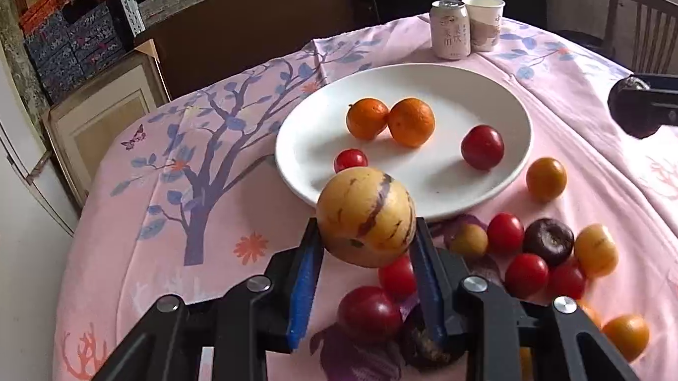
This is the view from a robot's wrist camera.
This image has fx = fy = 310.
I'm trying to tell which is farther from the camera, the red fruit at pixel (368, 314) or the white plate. The white plate.
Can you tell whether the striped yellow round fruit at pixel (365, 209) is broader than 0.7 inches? Yes.
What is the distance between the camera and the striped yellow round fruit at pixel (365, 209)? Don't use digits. Four inches.
